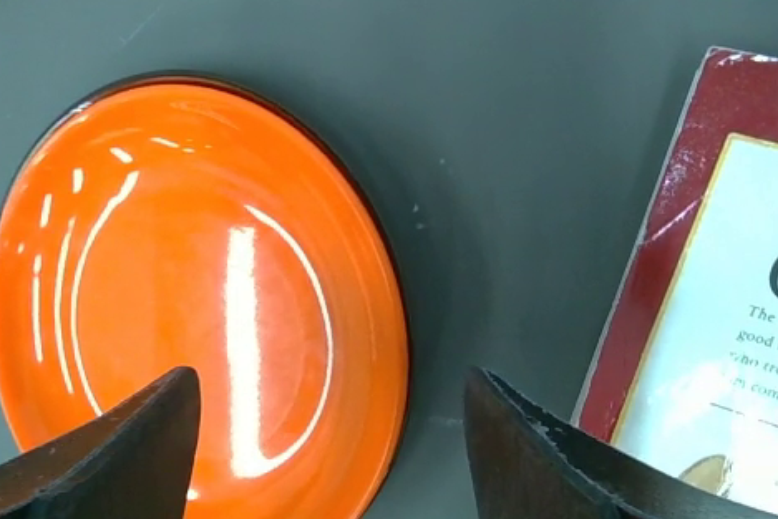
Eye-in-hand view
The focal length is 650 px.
(1) Suppose the red booklet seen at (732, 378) is slid to the left in the camera's view while the gripper stays still. Relative to the gripper, is the red booklet moving away from it or toward it?
A: away from it
B: toward it
Solution: B
(2) Would an arrow drawn from the gripper pointing toward the red booklet aim to the right or left?
A: left
B: right
Solution: B
(3) In a list sorted by decreasing x-coordinate, would an object exactly at the image centre come after or before the orange plate seen at (183, 227)?
A: after
B: before
Solution: B
(4) Suppose the orange plate seen at (183, 227) moved straight down the image without any sideways drift. Would it end up in the left half of the frame?
A: yes
B: no
Solution: A
